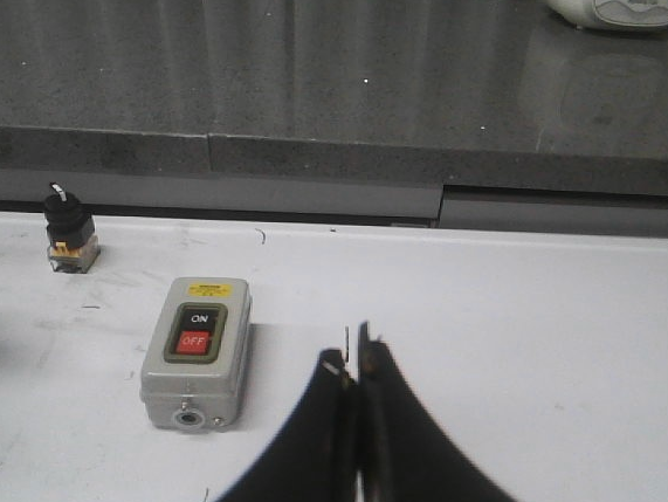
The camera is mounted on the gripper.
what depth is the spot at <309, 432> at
~81 mm.
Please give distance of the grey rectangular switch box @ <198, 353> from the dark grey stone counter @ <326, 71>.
~421 mm.
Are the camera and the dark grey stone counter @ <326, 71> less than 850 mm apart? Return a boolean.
True
